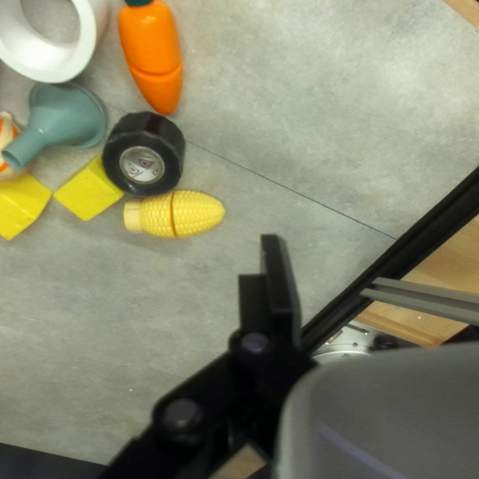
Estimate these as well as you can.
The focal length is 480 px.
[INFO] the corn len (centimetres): 8
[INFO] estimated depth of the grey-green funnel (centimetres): 32
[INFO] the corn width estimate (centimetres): 4
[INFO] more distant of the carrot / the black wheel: black wheel
